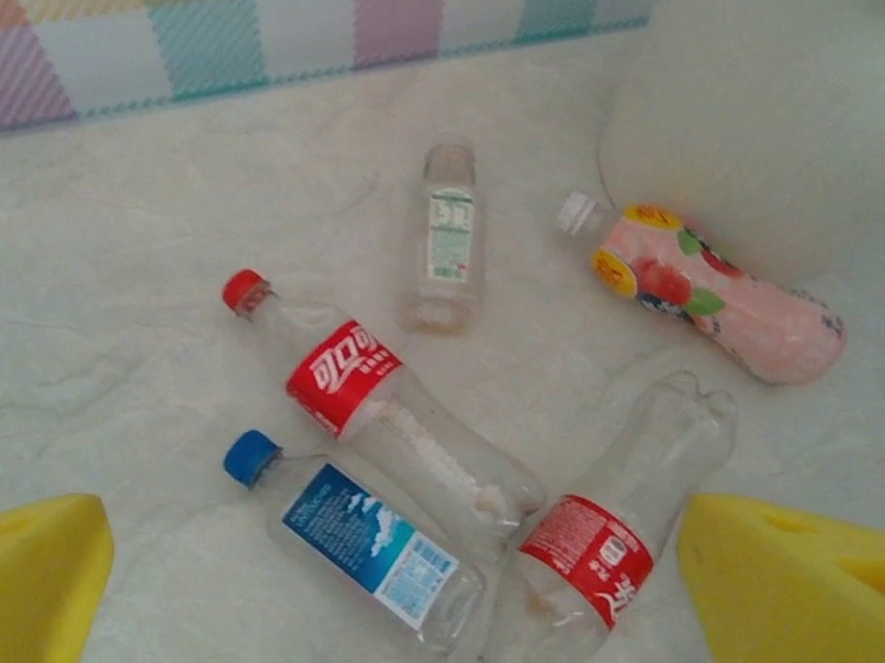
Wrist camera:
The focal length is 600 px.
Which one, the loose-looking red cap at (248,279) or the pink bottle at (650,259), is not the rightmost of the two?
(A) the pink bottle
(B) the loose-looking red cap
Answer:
(B) the loose-looking red cap
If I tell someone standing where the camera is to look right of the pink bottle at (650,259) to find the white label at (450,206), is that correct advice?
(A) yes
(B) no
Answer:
(B) no
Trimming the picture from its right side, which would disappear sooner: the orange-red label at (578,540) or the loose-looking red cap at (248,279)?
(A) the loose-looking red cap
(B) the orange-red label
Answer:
(B) the orange-red label
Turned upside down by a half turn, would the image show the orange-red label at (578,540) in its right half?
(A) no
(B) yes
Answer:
(A) no
